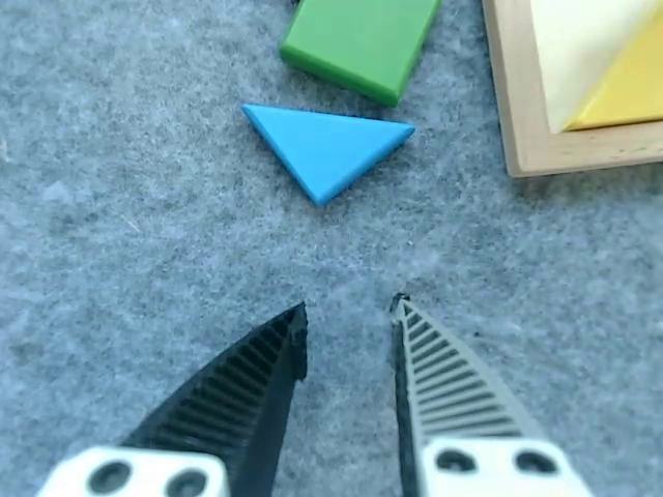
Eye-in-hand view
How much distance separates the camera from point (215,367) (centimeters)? 9.9
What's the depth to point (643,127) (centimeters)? 12.1
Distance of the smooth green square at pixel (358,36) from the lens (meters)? 0.122
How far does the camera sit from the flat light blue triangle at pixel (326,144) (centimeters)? 12.2
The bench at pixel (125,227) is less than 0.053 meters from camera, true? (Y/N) N
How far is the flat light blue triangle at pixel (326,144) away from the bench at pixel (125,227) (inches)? 2.3
